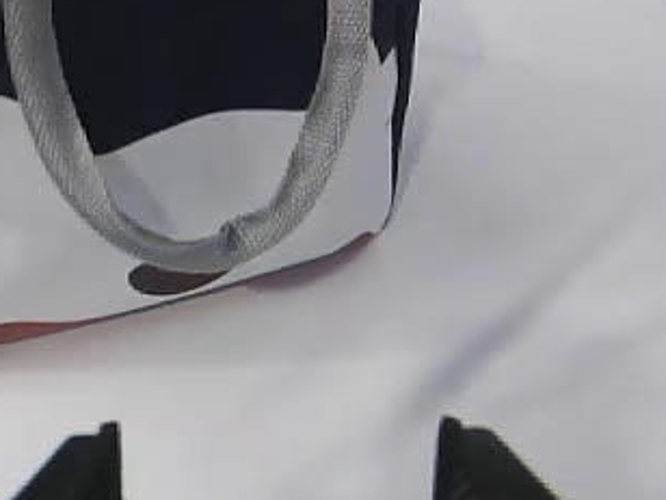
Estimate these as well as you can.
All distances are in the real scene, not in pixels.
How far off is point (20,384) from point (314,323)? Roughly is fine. 13 cm
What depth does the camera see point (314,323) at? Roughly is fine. 49 cm
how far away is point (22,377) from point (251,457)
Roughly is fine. 10 cm
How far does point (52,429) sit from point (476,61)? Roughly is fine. 33 cm
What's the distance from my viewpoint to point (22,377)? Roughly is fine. 45 cm
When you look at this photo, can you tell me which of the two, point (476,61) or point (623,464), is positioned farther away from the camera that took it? point (476,61)
